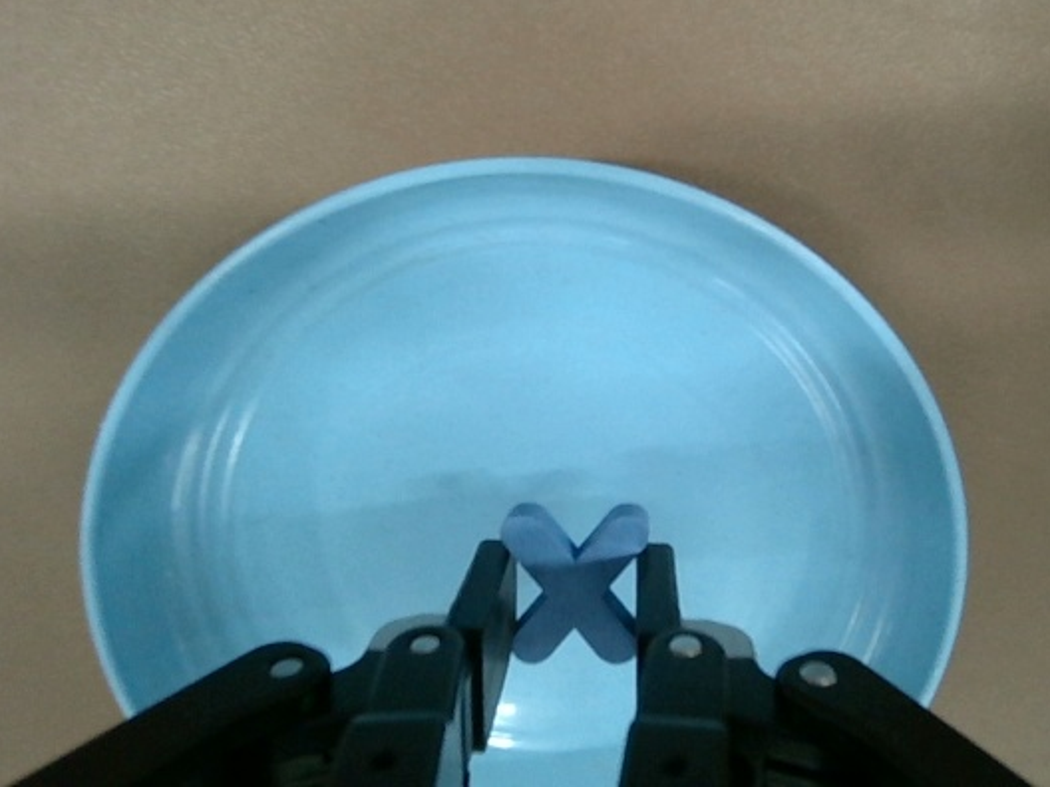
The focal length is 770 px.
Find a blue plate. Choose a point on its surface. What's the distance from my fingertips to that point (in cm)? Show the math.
Where the fingertips would meet: pixel (574, 609), depth ≈ 16.4 cm
Blue plate: pixel (464, 340), depth ≈ 17.9 cm
Forward = object depth - fingertip depth = 17.9 - 16.4 = 1.5 cm
Right of the fingertips ≈ -2.6 cm
Down from the fingertips ≈ -5.7 cm
Straight-line distance = √(forward² + right² + down²) = √(1.5² + (-2.6)² + (-5.7)²) = 6.4 cm
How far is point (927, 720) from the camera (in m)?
0.100
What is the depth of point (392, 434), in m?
0.184
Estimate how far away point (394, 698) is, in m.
0.101
